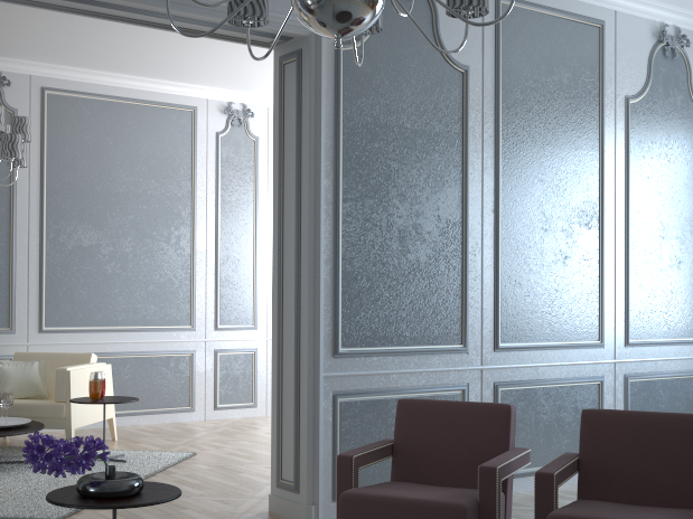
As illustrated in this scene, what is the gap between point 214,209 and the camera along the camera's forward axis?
325 inches

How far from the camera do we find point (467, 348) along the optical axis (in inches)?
195

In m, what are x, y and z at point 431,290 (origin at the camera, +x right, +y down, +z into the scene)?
(0.42, 0.15, 4.84)

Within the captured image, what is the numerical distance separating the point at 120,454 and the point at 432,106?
2.98 metres

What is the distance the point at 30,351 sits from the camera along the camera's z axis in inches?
289

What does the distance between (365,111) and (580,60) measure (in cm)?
154

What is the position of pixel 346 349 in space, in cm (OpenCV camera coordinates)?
(0, 41, 453)

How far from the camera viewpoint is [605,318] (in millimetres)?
5581

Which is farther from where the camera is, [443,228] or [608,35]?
[608,35]

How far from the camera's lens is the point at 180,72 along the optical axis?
766 cm

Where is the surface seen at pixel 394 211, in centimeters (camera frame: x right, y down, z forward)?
(23, -23, 473)

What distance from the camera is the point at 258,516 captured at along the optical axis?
179 inches

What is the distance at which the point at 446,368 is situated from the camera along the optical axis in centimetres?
488

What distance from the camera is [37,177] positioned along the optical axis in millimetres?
7411

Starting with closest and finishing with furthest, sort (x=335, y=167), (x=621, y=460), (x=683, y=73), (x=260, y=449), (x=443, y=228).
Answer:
(x=621, y=460), (x=335, y=167), (x=443, y=228), (x=683, y=73), (x=260, y=449)

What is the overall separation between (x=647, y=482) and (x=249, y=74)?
5.24 m

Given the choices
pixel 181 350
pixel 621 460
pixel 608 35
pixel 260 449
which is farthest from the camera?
pixel 181 350

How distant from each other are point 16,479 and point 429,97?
302 cm

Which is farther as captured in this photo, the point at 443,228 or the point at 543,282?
the point at 543,282

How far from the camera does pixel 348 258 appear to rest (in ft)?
15.0

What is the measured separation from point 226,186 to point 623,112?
3692mm

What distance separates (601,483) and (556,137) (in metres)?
2.50

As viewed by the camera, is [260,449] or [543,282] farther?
[260,449]
